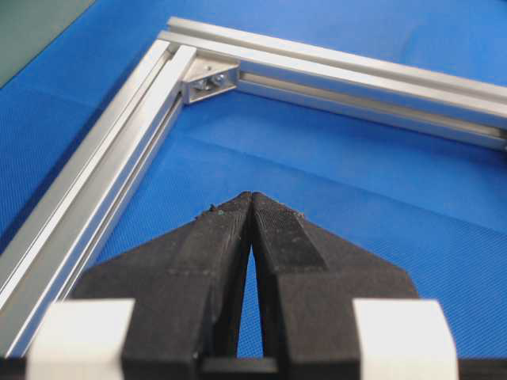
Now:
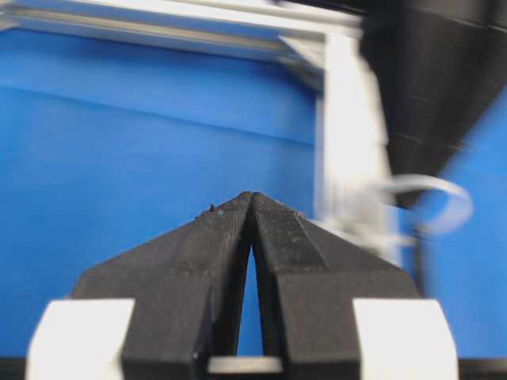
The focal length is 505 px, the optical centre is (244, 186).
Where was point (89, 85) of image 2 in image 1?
[305, 155]
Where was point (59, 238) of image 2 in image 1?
hidden
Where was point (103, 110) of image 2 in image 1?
[321, 184]
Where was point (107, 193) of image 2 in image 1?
hidden
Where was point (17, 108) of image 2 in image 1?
[239, 174]
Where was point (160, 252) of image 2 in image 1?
on the gripper
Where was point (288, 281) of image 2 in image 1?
on the gripper
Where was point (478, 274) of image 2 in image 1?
out of view
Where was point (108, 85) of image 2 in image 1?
[325, 158]
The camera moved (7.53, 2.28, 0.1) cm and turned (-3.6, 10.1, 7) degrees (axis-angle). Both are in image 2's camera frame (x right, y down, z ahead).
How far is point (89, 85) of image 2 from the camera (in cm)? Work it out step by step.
Same point in image 1: (305, 155)
Lens distortion: small
With the camera's turn undone = (305, 155) rotated by (3.6, -10.1, -7) degrees = (210, 121)
Parallax in x = 210 − 89 = 121 px
Pixels from centre = 210 − 244 = -34 px
Depth = (focal length × move right − pixels from centre × move ahead) ÷ parallax = (505 × 7.53 − (-34) × 0.1) ÷ 121 = (3802.65 − (-3.4)) ÷ 121 = 3806.05 ÷ 121 = 31.5 cm
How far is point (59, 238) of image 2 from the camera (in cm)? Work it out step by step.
Same point in image 1: hidden, so can't triangulate
Depth by eye ≈ 24.5 cm
